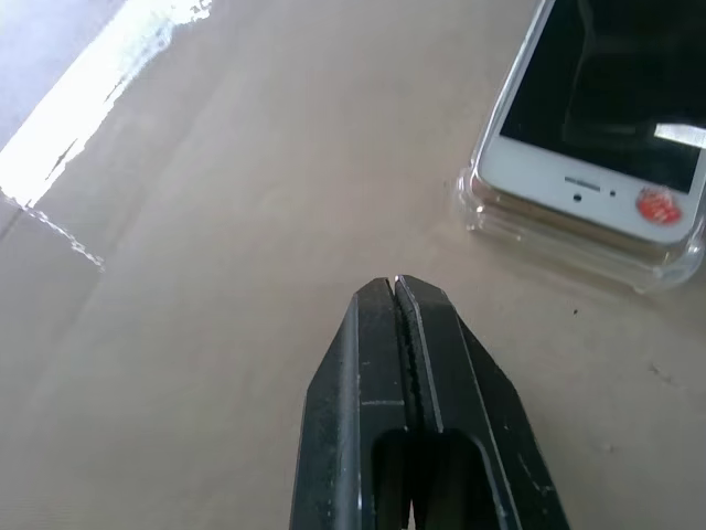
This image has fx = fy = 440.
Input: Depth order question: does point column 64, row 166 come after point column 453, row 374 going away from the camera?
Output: yes
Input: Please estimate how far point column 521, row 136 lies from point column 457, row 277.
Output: 1.7 inches
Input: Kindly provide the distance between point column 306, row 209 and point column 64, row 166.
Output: 3.5 inches
